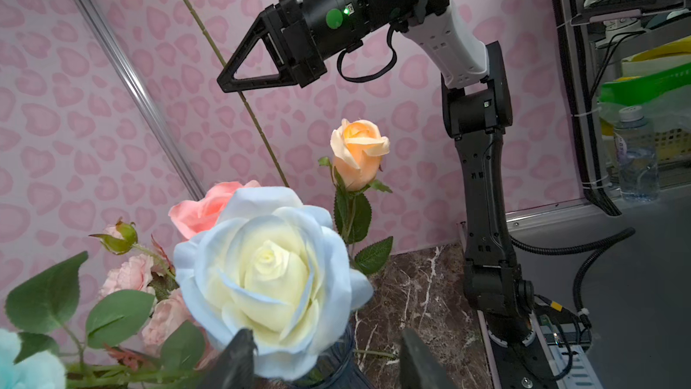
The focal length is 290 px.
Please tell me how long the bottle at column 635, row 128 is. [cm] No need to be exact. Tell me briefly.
19 cm.
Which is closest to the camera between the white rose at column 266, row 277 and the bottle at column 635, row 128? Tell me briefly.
The white rose is in front.
